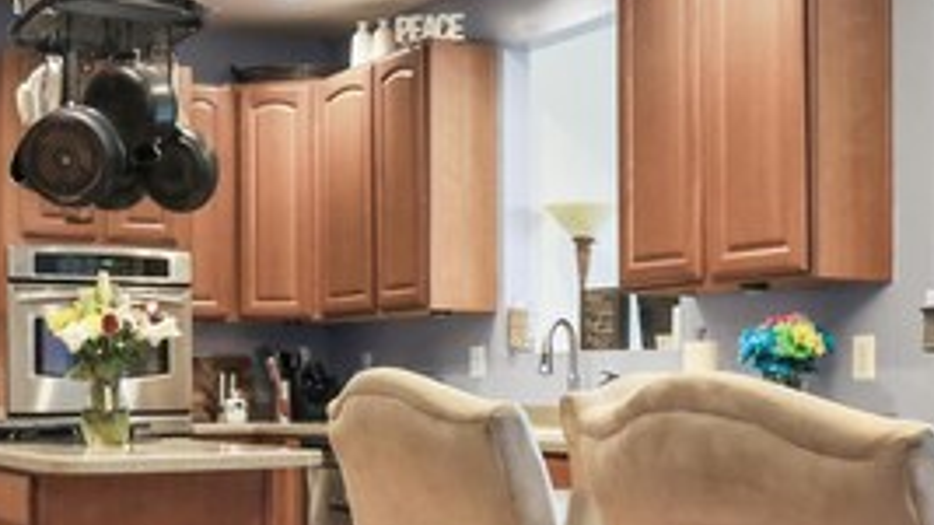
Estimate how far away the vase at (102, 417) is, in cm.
387.9
